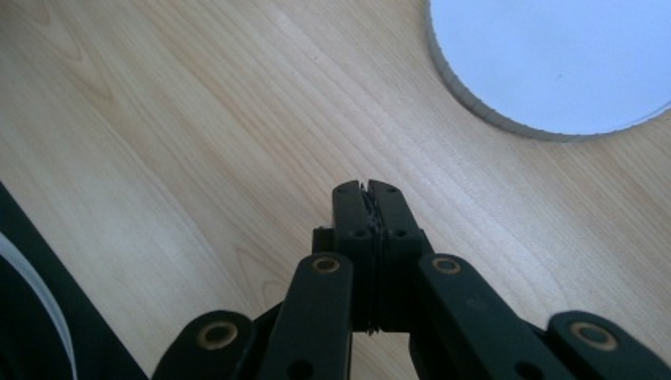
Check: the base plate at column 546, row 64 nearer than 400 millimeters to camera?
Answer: yes
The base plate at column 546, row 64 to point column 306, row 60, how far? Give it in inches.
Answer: 5.9 inches
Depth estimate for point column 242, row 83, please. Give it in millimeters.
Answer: 233 millimeters
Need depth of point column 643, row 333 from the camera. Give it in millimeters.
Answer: 198 millimeters
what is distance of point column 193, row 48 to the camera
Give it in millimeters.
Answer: 238 millimeters
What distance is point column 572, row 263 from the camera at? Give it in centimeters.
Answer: 20.5 centimeters
